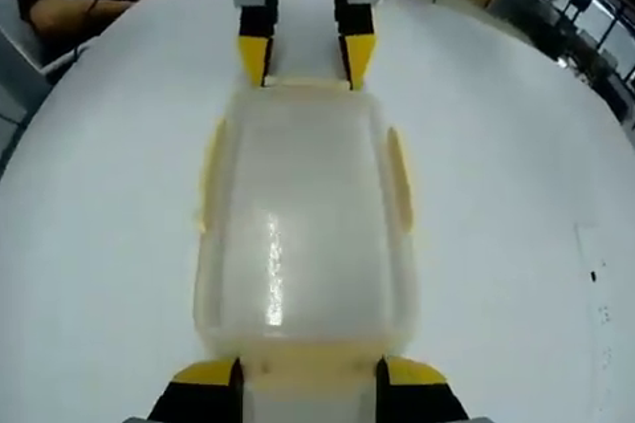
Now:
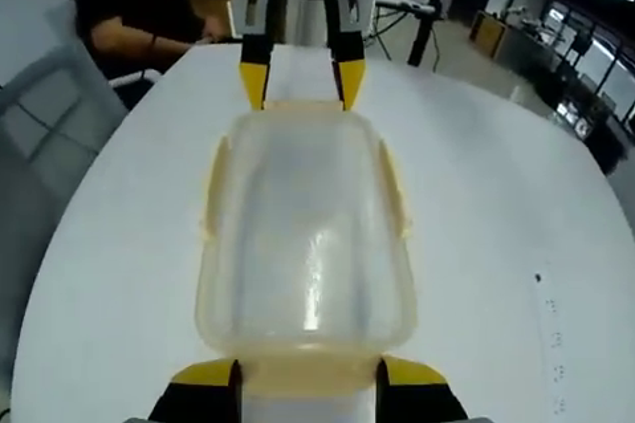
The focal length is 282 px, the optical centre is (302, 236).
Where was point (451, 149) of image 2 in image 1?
[475, 91]
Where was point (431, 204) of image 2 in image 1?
[460, 175]
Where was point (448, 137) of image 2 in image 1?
[468, 76]
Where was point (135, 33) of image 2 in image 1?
[75, 3]
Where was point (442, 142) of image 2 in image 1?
[461, 82]
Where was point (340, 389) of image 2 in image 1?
moved
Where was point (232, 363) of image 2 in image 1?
on the gripper
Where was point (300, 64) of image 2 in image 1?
out of view
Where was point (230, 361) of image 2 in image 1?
on the gripper
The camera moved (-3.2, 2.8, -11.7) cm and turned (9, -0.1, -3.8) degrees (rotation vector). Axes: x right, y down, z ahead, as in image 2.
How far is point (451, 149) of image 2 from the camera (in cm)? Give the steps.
Same point in image 1: (475, 91)
Lens distortion: too large to triangulate
Depth ≈ 35.8 cm
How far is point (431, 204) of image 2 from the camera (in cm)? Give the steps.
Same point in image 1: (460, 175)
Lens distortion: too large to triangulate
Depth ≈ 29.6 cm
